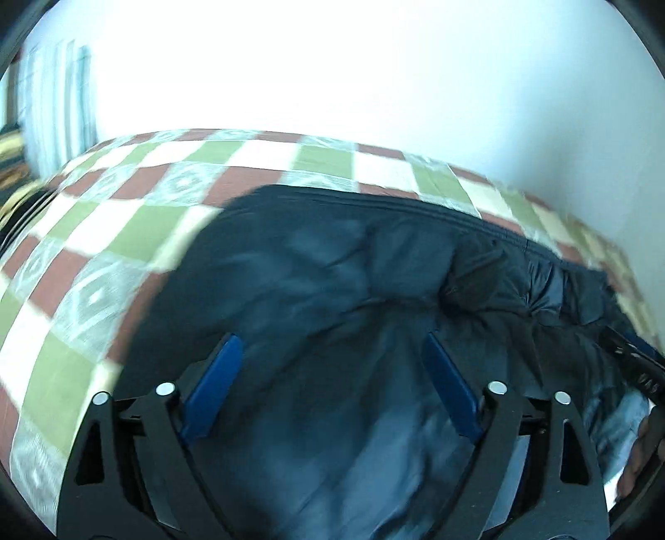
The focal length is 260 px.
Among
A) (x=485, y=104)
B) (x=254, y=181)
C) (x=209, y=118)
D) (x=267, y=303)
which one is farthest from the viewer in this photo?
(x=209, y=118)

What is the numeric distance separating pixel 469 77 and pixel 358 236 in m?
0.470

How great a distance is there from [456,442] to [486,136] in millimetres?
570

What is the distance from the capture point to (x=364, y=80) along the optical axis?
407mm

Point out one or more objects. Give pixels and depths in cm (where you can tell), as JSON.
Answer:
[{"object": "checked bedspread", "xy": [104, 233]}, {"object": "white wall", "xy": [333, 83], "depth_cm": 41.8}, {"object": "dark navy padded jacket", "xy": [333, 270], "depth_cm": 18.9}]

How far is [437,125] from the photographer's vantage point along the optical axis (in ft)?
1.454

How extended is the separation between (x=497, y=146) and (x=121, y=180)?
76.1cm

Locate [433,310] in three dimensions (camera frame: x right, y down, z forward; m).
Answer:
(0.075, 0.032, 0.182)

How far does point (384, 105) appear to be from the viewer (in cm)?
43.6

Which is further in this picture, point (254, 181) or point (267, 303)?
point (254, 181)

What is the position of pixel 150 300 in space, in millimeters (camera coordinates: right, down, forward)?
(-162, 28, 184)

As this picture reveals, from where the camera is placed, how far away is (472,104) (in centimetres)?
39.6

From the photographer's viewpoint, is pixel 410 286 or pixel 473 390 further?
pixel 410 286

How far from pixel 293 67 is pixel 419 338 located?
53.5 cm

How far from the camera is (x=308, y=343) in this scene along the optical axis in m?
0.153

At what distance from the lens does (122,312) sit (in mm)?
168

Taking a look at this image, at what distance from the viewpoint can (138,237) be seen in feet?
0.761

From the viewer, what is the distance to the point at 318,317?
0.550ft
